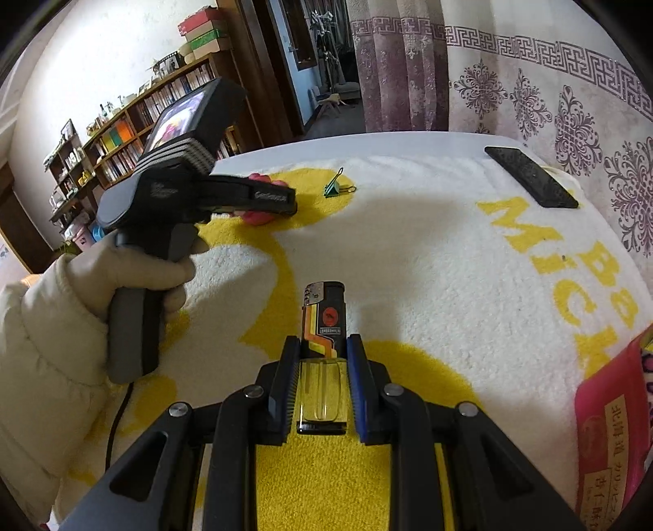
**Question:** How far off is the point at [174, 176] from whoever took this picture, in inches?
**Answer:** 4.2

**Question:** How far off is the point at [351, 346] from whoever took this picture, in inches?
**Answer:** 4.4

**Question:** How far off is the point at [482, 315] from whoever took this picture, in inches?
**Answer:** 5.3

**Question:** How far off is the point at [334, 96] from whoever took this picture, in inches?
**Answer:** 109.3

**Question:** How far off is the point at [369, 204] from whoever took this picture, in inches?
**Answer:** 9.5

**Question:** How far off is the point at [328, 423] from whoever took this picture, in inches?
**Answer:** 3.7

